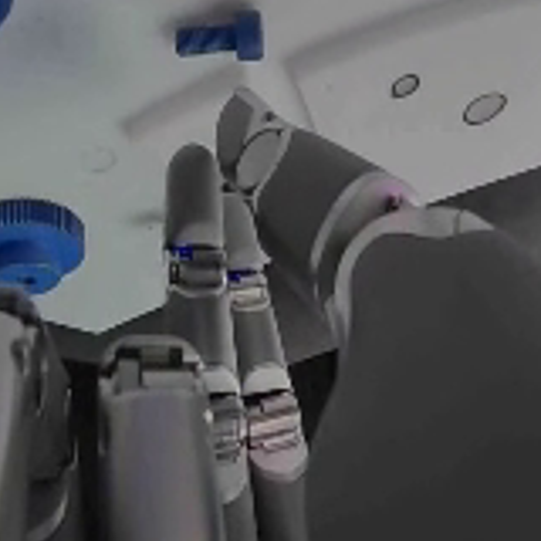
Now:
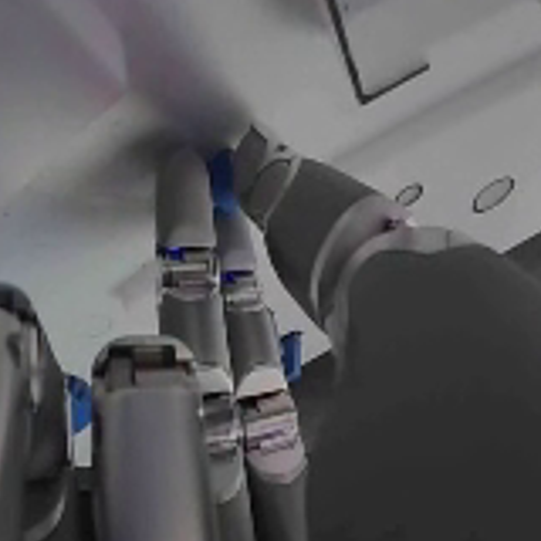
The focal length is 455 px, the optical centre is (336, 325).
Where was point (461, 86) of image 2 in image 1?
out of view
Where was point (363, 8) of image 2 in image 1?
out of view
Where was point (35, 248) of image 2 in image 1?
[59, 62]
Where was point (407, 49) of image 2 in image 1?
out of view
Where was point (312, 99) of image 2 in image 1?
out of view
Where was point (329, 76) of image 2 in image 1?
out of view
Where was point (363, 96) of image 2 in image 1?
out of view
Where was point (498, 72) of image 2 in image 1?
out of view
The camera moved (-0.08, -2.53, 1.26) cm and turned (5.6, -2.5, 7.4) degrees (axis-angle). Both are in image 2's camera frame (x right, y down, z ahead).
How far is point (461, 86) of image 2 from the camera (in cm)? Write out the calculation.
In image 1: out of view, so can't triangulate
Depth: about 13.9 cm
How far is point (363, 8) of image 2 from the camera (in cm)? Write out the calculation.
In image 1: out of view, so can't triangulate
Depth: about 9.7 cm
